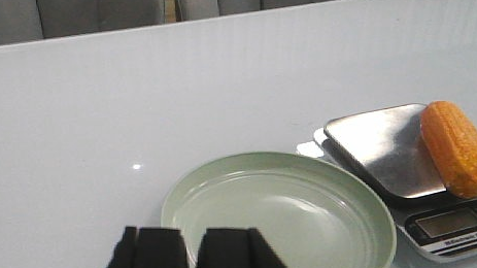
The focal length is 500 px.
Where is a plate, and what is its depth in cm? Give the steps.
Location: (319, 218)
Endpoints: (167, 197), (395, 248)
Apparent span = √((395 - 167)² + (248 - 197)²) = 234 px
Physical span ≈ 19.7 cm
Depth = focal length × physical span / apparent span = 500 × 19.7 / 234 = 42.1 cm
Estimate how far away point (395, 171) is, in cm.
47.3
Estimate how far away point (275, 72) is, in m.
0.748
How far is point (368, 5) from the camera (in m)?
0.980
